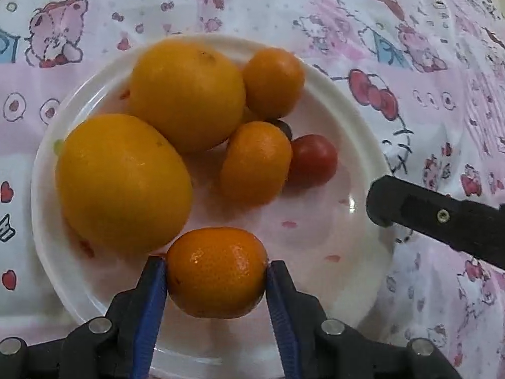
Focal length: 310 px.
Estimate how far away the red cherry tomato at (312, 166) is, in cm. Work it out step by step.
True size ~ 3.0 cm
Endpoints: (310, 187), (316, 135)
Size in the image = sqrt((316 - 310)**2 + (187 - 135)**2) = 52 px
Depth = focal length * true size / size in the image = 310 * 3.0 / 52 = 17.9 cm
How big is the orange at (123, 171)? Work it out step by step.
True size ~ 5.8 cm
Endpoints: (123, 114), (123, 253)
Size in the image = 253 - 114 = 139 px
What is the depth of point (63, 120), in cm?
14.5
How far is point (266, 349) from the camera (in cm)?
13.4
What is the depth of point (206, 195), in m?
0.171
